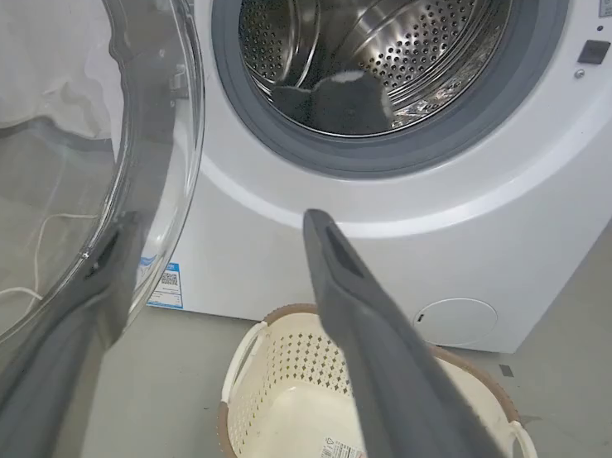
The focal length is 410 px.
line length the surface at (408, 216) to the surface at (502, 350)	30.9 centimeters
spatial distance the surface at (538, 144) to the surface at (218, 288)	46.3 centimeters
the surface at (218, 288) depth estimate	63.9 centimeters
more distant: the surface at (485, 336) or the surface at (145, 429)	the surface at (485, 336)
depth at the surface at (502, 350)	70.8 centimeters
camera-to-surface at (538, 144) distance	49.1 centimeters
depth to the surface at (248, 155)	50.5 centimeters
